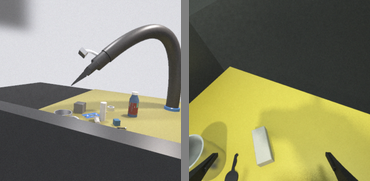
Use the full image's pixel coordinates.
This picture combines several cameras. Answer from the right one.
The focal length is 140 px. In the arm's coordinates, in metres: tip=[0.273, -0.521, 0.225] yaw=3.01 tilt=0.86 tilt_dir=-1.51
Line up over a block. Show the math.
Block: pixel (262, 146)
Going straight down, the gripper lands at: (294, 178)
Error right in the picture ≈ -0.057 m
Error up in the picture ≈ 0.052 m
Picture right, in the arm's axes = (cos(yaw), sin(yaw)) = (cos(3.01), sin(3.01)) = (-0.991, 0.131)
Picture up, in the arm's axes = (-sin(yaw), cos(yaw)) = (-0.131, -0.991)
Move = error right × picture right + error up × picture up = -0.057 × (-0.991, 0.131) + 0.052 × (-0.131, -0.991) = (0.050, -0.059) m
Target = tip + move = (0.273, -0.521) + (0.050, -0.059) = (0.323, -0.580) m
Distance to move = √(0.050² + (-0.059)²) = 0.077 m
Lined up to begin with (within 0.02 m)? 0.077 ≥ 0.02, so no
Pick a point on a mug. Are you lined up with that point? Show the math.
Mug: pixel (191, 153)
Going straight down, the gripper lands at: (294, 178)
Error right in the picture ≈ -0.206 m
Error up in the picture ≈ 0.044 m
Picture right, in the arm's axes = (cos(yaw), sin(yaw)) = (cos(3.01), sin(3.01)) = (-0.991, 0.131)
Picture up, in the arm's axes = (-sin(yaw), cos(yaw)) = (-0.131, -0.991)
Move = error right × picture right + error up × picture up = -0.206 × (-0.991, 0.131) + 0.044 × (-0.131, -0.991) = (0.198, -0.071) m
Target = tip + move = (0.273, -0.521) + (0.198, -0.071) = (0.471, -0.592) m
Distance to move = √(0.198² + (-0.071)²) = 0.210 m
Lined up (within 0.02 m)? 0.210 ≥ 0.02, so no
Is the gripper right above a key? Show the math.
Key: pixel (233, 173)
Going straight down, the gripper lands at: (294, 178)
Error right in the picture ≈ -0.122 m
Error up in the picture ≈ 0.012 m
Picture right, in the arm's axes = (cos(yaw), sin(yaw)) = (cos(3.01), sin(3.01)) = (-0.991, 0.131)
Picture up, in the arm's axes = (-sin(yaw), cos(yaw)) = (-0.131, -0.991)
Move = error right × picture right + error up × picture up = -0.122 × (-0.991, 0.131) + 0.012 × (-0.131, -0.991) = (0.119, -0.028) m
Target = tip + move = (0.273, -0.521) + (0.119, -0.028) = (0.392, -0.549) m
Distance to move = √(0.119² + (-0.028)²) = 0.122 m
Lined up (within 0.02 m)? 0.122 ≥ 0.02, so no
